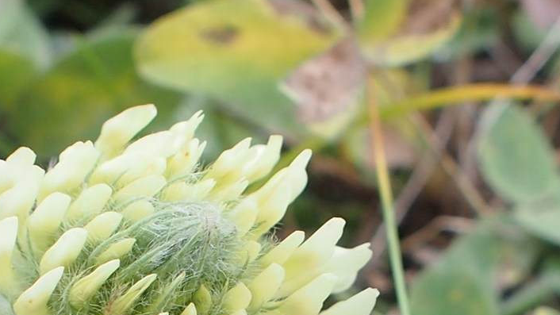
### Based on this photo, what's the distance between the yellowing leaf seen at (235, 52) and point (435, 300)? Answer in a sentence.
I get 36 millimetres.

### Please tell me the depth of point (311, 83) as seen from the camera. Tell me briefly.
Maybe 170 millimetres.

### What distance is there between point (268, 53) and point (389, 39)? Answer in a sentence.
I'd say 14 millimetres.

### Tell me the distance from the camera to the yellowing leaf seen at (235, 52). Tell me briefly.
Around 175 millimetres.

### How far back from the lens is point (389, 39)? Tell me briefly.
Maybe 179 millimetres.

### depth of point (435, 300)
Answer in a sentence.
It's roughly 165 millimetres from the lens.

